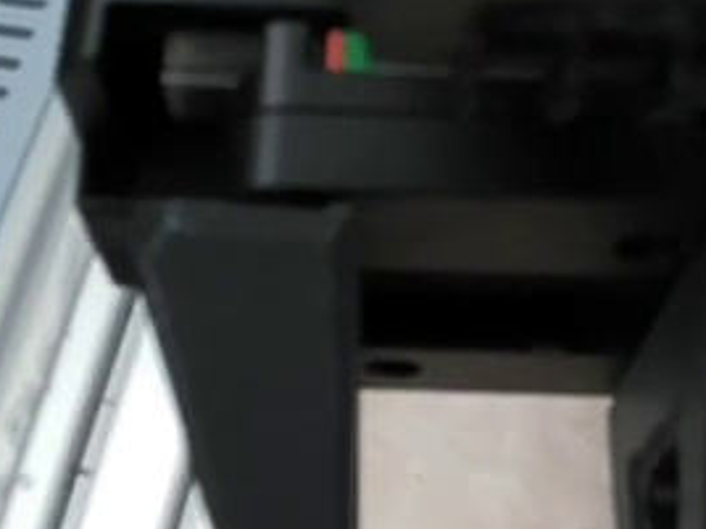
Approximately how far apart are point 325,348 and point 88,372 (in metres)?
0.23

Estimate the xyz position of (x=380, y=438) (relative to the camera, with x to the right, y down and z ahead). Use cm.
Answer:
(0.7, 4.3, 33.0)

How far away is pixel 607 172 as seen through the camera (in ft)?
0.43

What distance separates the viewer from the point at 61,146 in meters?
0.38

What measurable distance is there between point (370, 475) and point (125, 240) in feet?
0.61

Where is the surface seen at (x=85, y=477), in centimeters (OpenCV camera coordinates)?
(-6.7, 5.3, 33.3)

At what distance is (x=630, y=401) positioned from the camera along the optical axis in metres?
0.17

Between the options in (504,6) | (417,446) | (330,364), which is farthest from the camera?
(417,446)

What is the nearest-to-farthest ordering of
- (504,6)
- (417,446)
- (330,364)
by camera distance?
(504,6) < (330,364) < (417,446)

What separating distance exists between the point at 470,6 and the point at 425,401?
0.27 metres

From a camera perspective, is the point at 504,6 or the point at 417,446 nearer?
the point at 504,6

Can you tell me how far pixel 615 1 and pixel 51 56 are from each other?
343 mm

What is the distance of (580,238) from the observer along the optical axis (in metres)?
0.14

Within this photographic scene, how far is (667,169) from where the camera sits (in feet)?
0.43

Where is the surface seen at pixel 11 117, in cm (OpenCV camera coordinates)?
(-9.8, -4.2, 38.2)

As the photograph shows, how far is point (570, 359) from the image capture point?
17.3 cm

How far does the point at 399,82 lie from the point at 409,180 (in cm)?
1.1

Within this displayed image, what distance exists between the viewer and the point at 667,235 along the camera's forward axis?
0.447 ft

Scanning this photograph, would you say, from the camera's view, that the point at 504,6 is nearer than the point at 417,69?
Yes

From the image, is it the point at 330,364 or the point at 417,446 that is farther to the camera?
the point at 417,446

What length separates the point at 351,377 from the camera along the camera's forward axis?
5.10 inches

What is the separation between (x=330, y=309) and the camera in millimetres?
127
